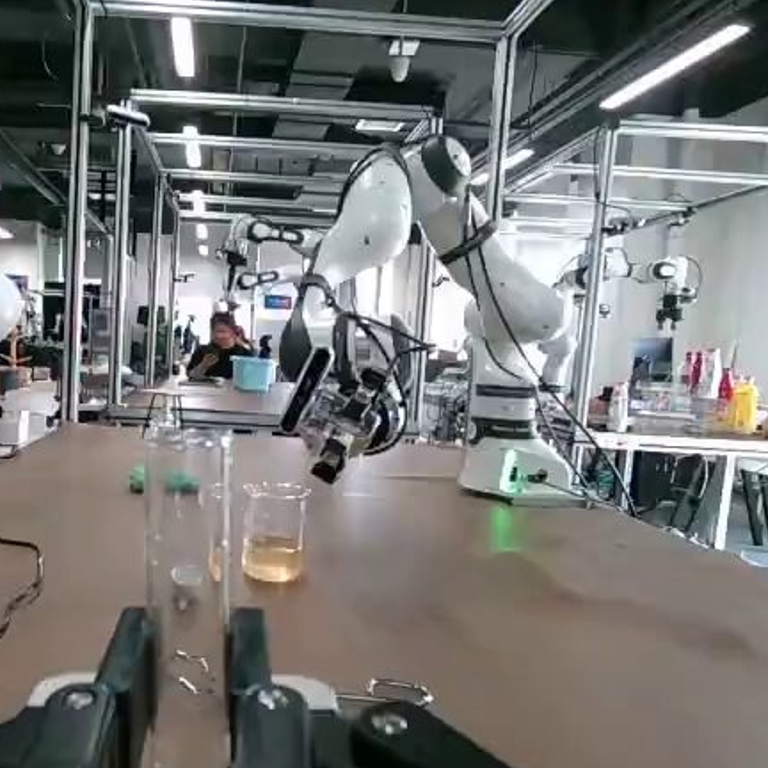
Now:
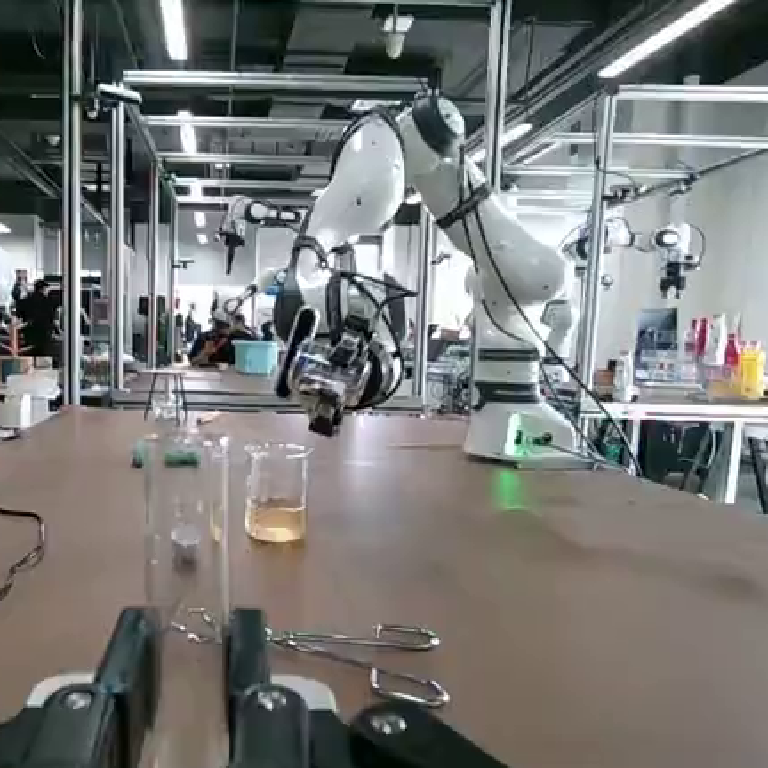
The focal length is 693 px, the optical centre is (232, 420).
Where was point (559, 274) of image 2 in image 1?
[558, 315]
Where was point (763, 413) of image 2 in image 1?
[756, 447]
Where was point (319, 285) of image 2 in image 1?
[325, 325]
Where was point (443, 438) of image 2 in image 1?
[439, 469]
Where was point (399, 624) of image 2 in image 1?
[393, 679]
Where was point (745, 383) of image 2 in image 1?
[739, 416]
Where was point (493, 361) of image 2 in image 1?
[491, 397]
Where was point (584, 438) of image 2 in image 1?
[577, 473]
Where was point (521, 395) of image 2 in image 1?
[518, 431]
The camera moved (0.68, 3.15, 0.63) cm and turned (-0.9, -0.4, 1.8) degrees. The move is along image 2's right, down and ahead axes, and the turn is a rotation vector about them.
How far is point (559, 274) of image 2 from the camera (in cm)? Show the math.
In image 1: (558, 315)
Lens distortion: small
Corrected for the turn = (558, 315) rotated by (0.9, 0.4, -1.8) degrees = (561, 293)
Parallax in y = 293 − 274 = 19 px
Pixels from centre = 293 − 420 = -127 px
Depth = (focal length × move down − pixels from centre × move ahead) ÷ parallax = (693 × 3.15 − (-127) × 0.63) ÷ 19 = (2182.95 − (-80.01)) ÷ 19 = 2262.96 ÷ 19 = 119.1 cm
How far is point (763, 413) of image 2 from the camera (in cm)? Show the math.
In image 1: (756, 447)
Lens distortion: small
Corrected for the turn = (756, 447) rotated by (0.9, 0.4, -1.8) degrees = (764, 420)
Parallax in y = 420 − 413 = 7 px, too small to triangulate
Estimated depth ≈ 265.6 cm
